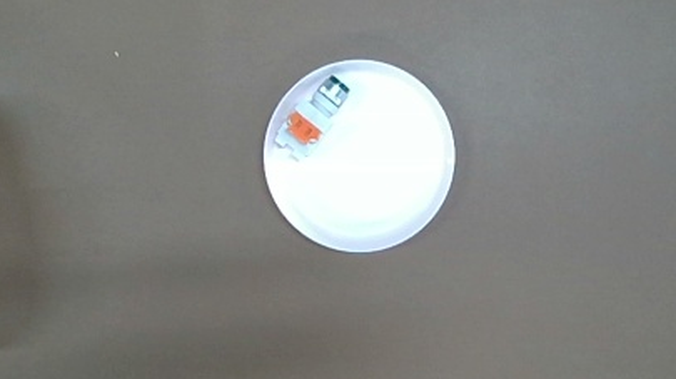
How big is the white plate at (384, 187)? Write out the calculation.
Actual size ≈ 18.5 cm
Edge pixels: (358, 60), (358, 252)
Size in pixels = 252 - 60 = 192 px
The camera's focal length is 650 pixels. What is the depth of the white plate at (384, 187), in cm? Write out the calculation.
Depth = focal length × actual size / size in pixels = 650 × 18.5 / 192 = 62.6 cm
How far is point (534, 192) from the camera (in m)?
0.645
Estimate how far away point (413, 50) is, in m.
0.628
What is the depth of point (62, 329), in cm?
66.3
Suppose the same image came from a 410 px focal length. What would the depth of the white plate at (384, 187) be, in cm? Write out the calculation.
Depth = focal length × actual size / size in pixels = 410 × 18.5 / 192 = 39.5 cm
